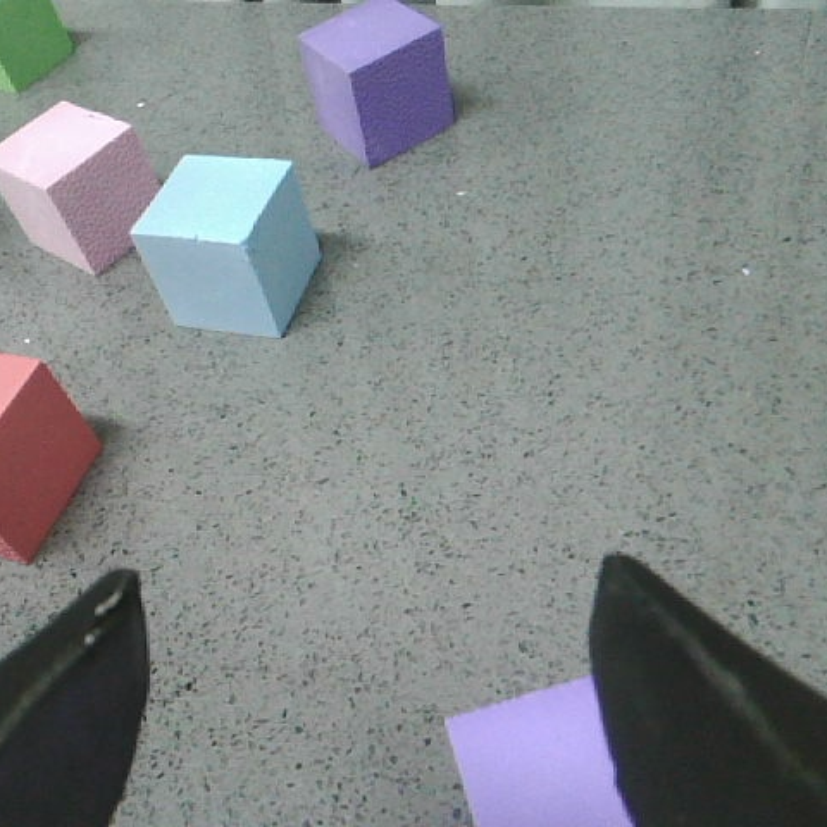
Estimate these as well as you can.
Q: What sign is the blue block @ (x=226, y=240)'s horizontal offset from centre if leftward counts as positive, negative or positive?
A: positive
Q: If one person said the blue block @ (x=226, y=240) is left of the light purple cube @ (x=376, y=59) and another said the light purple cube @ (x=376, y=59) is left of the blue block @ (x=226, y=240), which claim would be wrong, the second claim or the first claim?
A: the second claim
